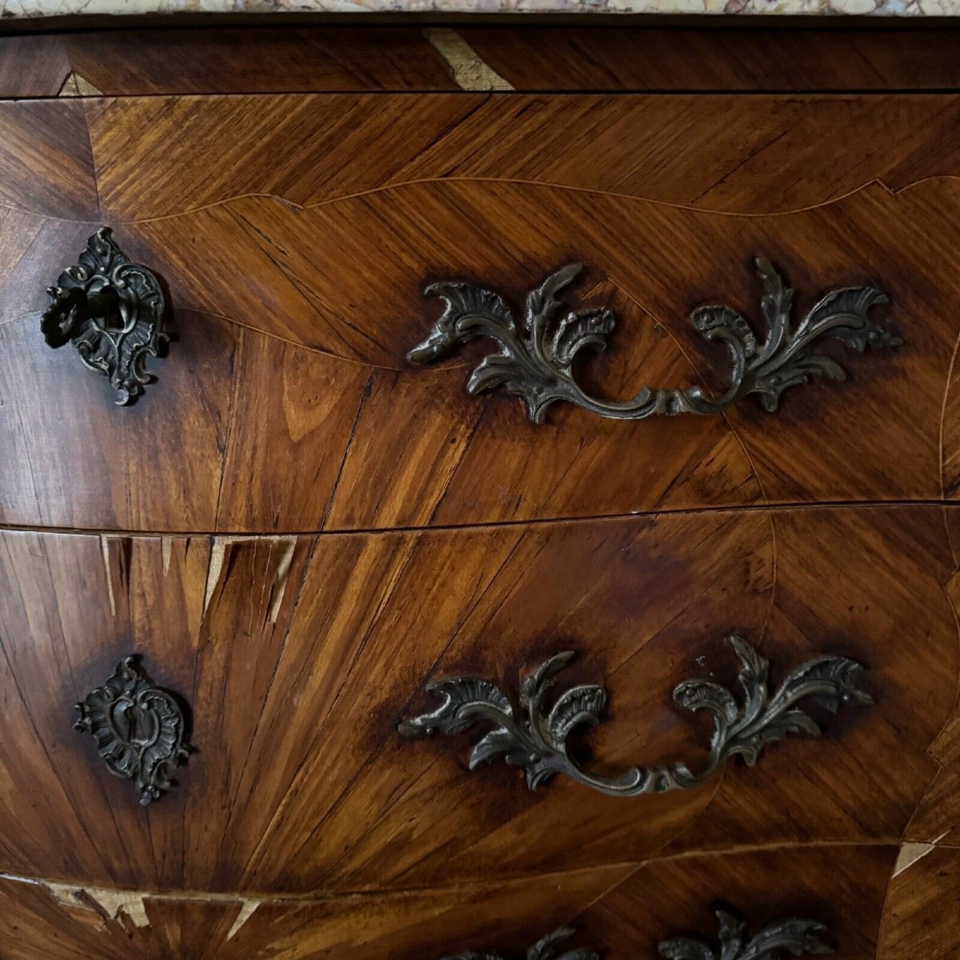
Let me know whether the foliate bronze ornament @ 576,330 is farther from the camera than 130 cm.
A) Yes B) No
B
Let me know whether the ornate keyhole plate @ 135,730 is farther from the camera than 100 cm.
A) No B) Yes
A
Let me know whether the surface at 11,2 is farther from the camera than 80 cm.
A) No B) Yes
A
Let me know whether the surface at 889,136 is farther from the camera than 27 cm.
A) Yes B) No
A
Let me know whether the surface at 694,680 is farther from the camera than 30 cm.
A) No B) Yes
B
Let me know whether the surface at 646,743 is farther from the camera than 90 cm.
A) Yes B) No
B
